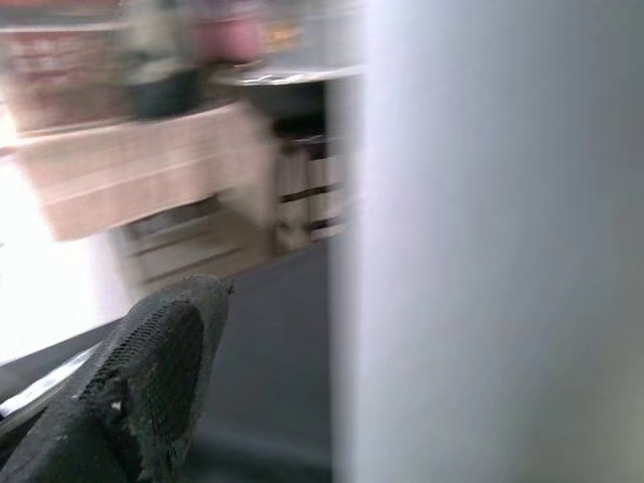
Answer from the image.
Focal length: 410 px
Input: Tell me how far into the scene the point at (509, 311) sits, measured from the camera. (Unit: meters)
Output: about 0.061m
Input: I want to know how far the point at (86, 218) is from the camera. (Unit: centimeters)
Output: about 93.5cm
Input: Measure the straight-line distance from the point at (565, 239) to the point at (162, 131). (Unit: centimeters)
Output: about 101.4cm
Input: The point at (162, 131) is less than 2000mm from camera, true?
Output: yes
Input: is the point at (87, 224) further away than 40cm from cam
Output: yes
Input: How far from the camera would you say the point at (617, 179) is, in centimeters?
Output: about 7.5cm
